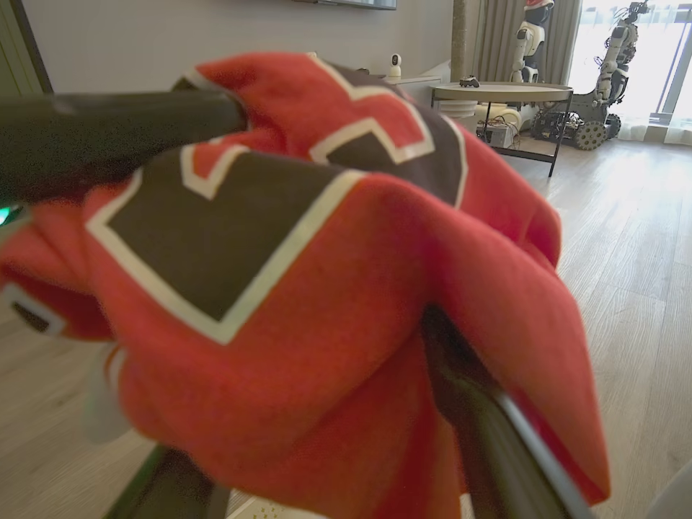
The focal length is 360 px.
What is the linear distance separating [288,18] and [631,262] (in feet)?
6.164

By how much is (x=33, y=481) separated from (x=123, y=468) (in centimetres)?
15.5

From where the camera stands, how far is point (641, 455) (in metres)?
0.610

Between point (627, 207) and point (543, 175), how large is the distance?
54.5cm

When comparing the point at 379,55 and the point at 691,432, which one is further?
the point at 379,55

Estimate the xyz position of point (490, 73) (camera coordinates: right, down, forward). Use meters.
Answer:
(1.320, -1.698, 3.247)

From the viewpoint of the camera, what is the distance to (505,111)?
9.056 feet

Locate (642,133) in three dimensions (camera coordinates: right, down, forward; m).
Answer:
(2.399, -1.019, 2.831)

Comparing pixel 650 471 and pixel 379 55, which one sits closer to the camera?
pixel 650 471

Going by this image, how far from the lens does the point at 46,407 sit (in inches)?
29.20

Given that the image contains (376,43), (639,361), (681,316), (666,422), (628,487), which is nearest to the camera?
(628,487)

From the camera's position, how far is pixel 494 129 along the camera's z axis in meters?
2.541

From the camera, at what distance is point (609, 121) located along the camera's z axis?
107.80 inches

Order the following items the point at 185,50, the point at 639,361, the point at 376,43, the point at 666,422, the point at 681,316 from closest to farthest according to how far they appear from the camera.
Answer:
the point at 666,422, the point at 639,361, the point at 681,316, the point at 185,50, the point at 376,43

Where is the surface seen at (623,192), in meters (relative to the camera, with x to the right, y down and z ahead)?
(1.406, -0.339, 1.791)

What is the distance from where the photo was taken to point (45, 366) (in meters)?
0.852

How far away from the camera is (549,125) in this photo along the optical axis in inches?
114.95

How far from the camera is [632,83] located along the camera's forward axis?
9.431ft

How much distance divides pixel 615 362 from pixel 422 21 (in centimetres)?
263.3

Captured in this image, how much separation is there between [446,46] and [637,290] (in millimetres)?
2507

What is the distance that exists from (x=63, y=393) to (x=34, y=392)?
69 mm

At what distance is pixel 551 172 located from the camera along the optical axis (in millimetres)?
2070

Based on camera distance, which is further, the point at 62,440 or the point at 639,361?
the point at 639,361
